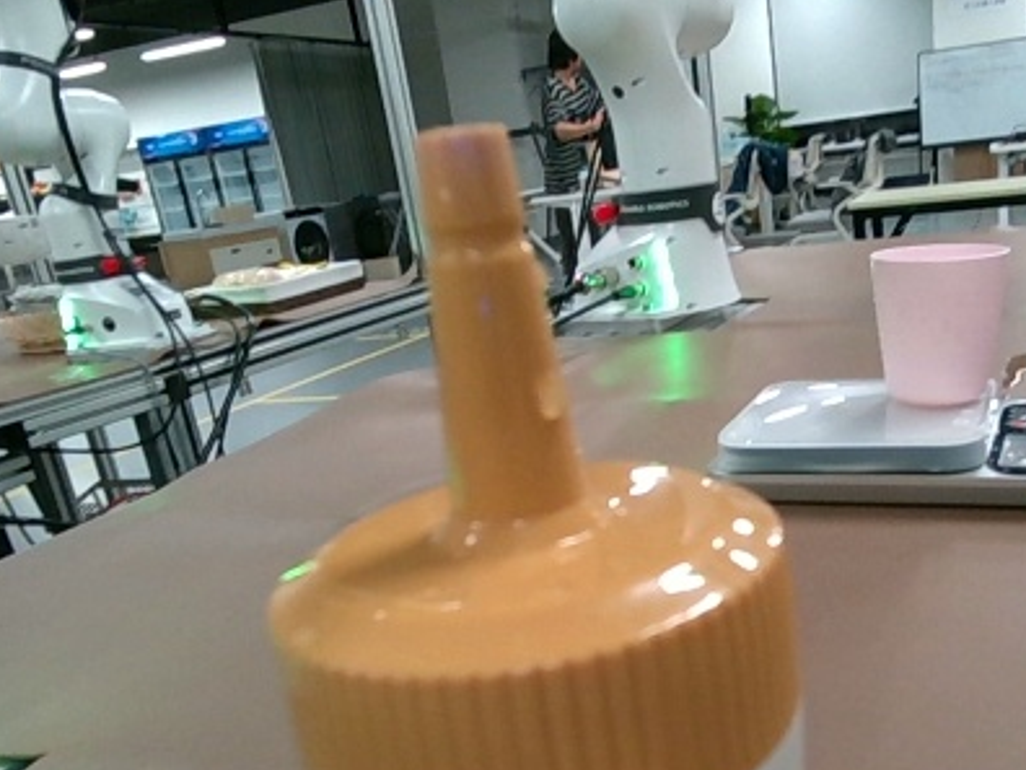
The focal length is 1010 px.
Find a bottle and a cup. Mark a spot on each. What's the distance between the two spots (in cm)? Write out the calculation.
Bottle: pixel (540, 657), depth: about 8.0 cm
Cup: pixel (939, 294), depth: about 53.8 cm
Gap across the image: about 20.5 cm
Depth gap = 53.8 - 8.0 = 45.8 cm
Distance = sqrt(gap across the image^2 + depth gap^2) = sqrt(20.5^2 + 45.8^2) = 50.2 cm
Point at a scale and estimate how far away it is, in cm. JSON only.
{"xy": [812, 439], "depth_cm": 54.4}
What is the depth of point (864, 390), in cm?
62.6
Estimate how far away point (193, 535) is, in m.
0.634
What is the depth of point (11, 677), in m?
0.467
